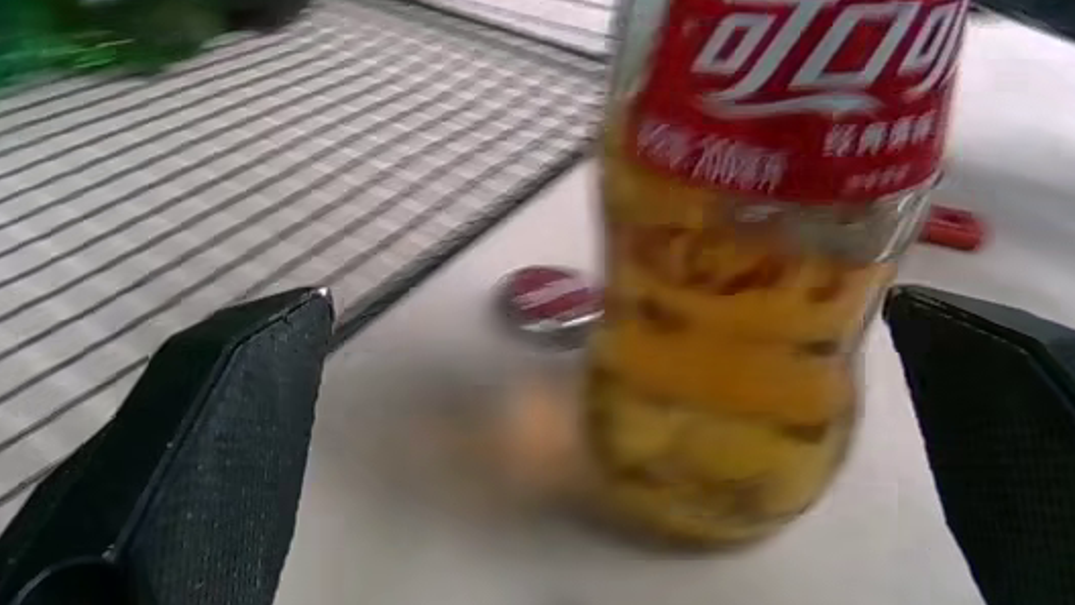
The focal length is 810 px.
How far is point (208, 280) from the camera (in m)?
0.203
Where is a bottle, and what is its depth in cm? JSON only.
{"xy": [790, 29], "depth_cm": 10.8}
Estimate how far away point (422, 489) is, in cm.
15.8
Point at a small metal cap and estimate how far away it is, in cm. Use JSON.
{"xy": [550, 304], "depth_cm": 20.7}
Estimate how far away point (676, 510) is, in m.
0.149
